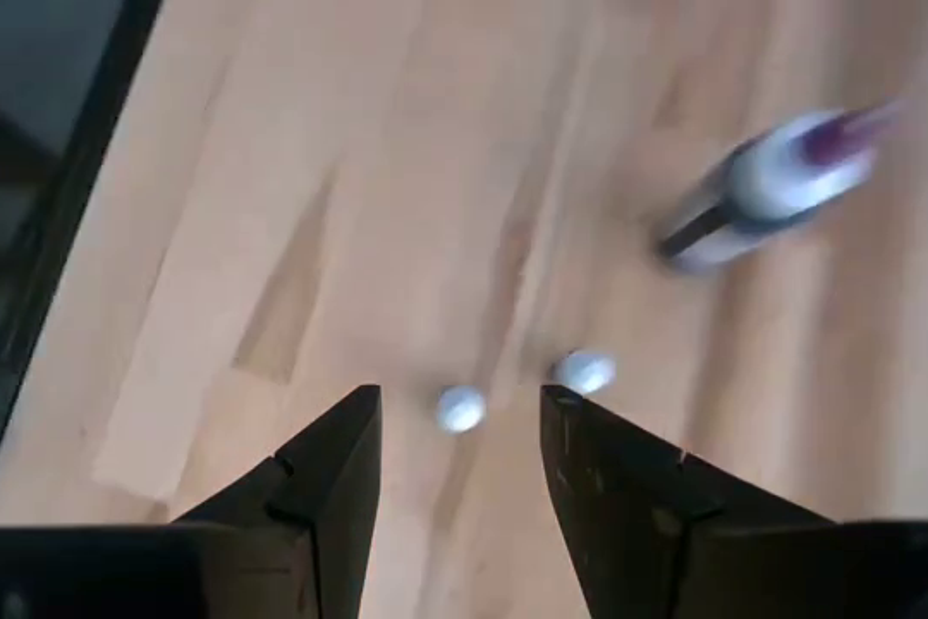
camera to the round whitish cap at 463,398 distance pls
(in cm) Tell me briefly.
The round whitish cap at 463,398 is at a depth of 22.1 centimeters.

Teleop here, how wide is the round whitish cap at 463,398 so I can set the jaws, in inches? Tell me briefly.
The round whitish cap at 463,398 has a width of 0.7 inches.

